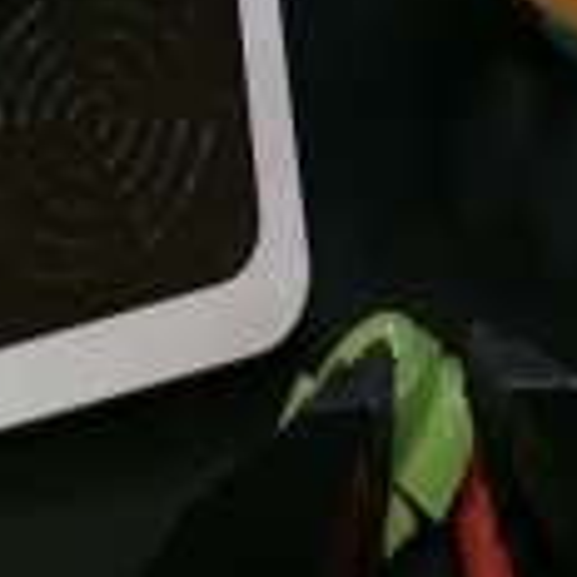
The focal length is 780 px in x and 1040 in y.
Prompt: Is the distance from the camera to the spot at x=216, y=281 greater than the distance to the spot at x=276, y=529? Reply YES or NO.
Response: YES

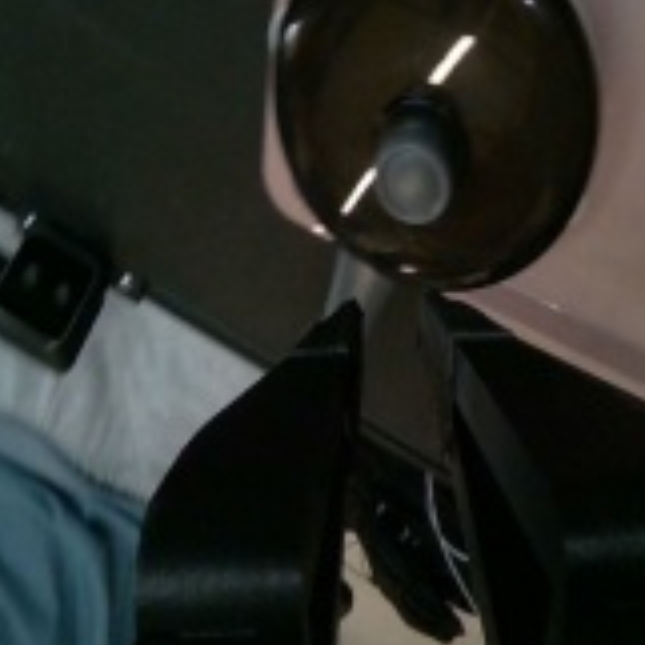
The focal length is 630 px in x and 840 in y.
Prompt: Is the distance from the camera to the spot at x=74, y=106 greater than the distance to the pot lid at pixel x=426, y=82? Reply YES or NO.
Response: YES

